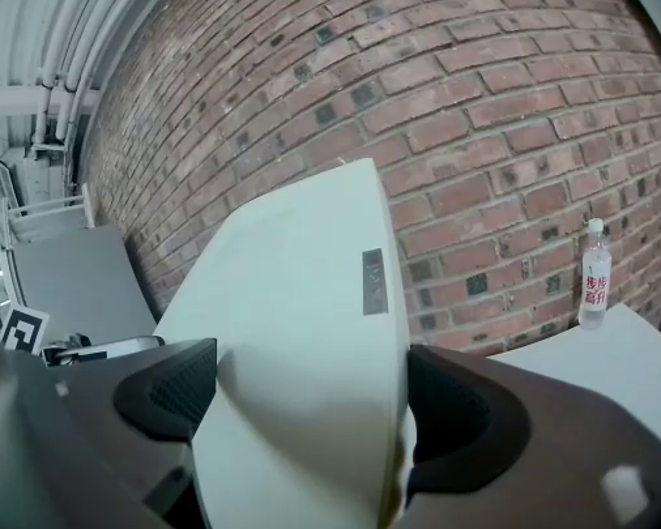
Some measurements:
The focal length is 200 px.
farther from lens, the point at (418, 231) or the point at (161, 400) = The point at (418, 231).
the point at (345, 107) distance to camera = 12.1 inches.
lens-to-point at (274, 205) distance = 5.9 inches.
